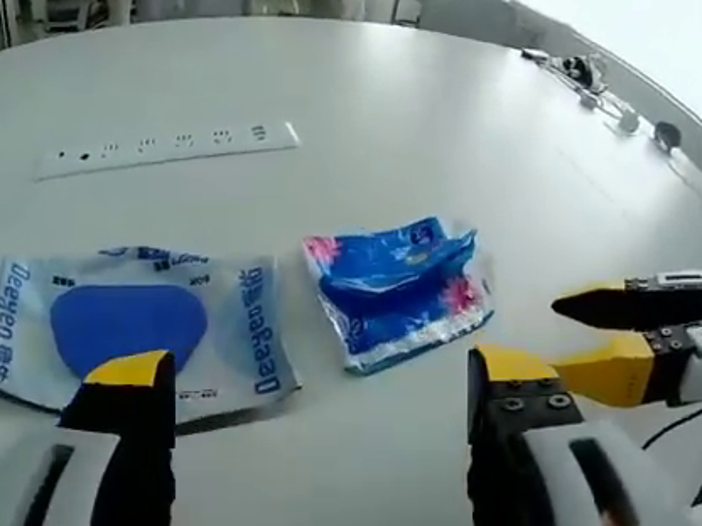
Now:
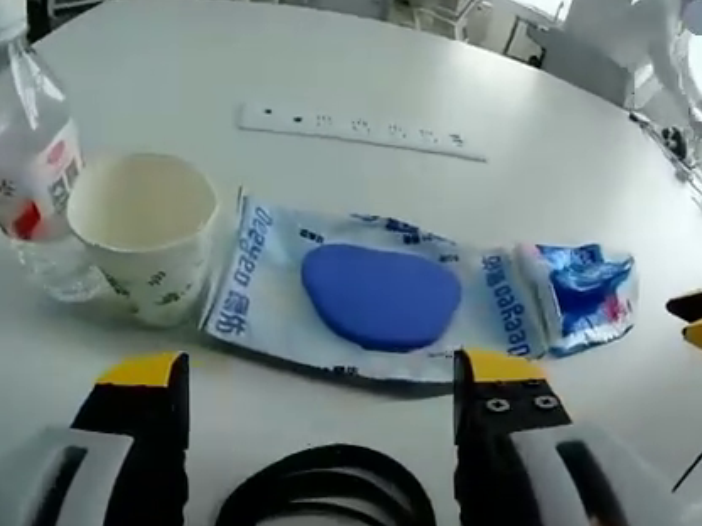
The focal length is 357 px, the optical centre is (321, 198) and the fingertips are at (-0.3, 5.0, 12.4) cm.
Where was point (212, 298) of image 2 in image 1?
out of view
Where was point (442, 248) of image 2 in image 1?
[193, 270]
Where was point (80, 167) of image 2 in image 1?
out of view
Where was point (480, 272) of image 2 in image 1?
[235, 291]
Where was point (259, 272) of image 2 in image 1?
[19, 324]
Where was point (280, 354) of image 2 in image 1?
[31, 399]
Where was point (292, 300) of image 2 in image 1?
[44, 347]
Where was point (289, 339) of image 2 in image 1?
[40, 383]
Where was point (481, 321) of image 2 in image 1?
[229, 351]
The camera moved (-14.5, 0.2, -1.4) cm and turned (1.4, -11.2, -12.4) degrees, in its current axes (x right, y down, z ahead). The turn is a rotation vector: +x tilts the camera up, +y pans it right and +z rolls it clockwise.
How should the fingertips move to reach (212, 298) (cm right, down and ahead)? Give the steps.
In image 1: out of view, so can't triangulate
Depth ≈ 18.4 cm
Right of the camera ≈ -6.0 cm
Down from the camera ≈ 5.5 cm
From the fingertips = (right, down, depth) - fingertips = (-6.0, 5.5, 18.4) - (-0.3, 5.0, 12.4) = (-5.7, 0.5, 6.0) cm
If I closed now, would that point be between the fingertips? no
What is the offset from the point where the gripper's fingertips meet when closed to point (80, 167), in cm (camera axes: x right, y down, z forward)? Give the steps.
In image 1: out of view, so can't triangulate
Depth ≈ 14.9 cm
Right of the camera ≈ -12.1 cm
Down from the camera ≈ -1.5 cm
From the fingertips = (right, down, depth) - fingertips = (-12.1, -1.5, 14.9) - (-0.3, 5.0, 12.4) = (-11.8, -6.5, 2.5) cm
If I closed now, would that point be between the fingertips? no
